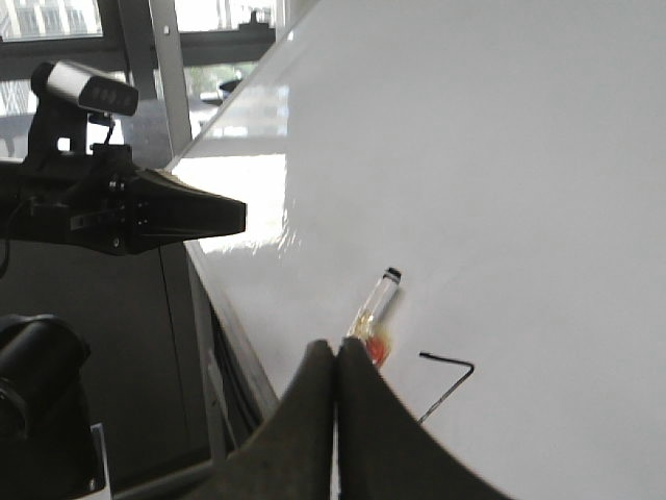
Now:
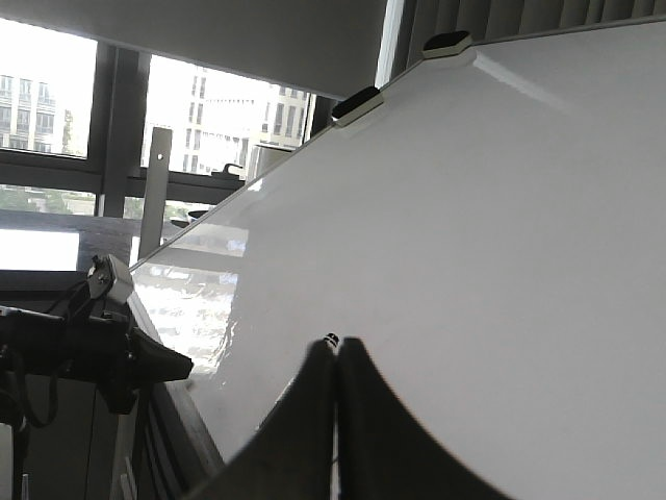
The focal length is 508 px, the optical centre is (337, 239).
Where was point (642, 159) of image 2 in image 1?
out of view
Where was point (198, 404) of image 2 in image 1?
[255, 345]
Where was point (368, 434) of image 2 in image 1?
on the gripper
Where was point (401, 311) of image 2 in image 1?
[484, 225]
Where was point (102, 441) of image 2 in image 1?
[187, 328]
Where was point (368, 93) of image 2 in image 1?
out of view
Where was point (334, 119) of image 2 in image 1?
out of view
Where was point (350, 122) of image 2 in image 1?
out of view
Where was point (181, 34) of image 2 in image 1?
out of view
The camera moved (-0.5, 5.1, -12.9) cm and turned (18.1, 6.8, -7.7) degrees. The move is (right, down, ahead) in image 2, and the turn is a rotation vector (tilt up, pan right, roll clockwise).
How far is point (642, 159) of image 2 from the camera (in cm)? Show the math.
Same point in image 1: out of view, so can't triangulate
Estimated depth ≈ 51.3 cm
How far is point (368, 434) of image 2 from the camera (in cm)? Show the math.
Same point in image 1: it moves with the camera, so can't triangulate
Estimated depth ≈ 7.5 cm
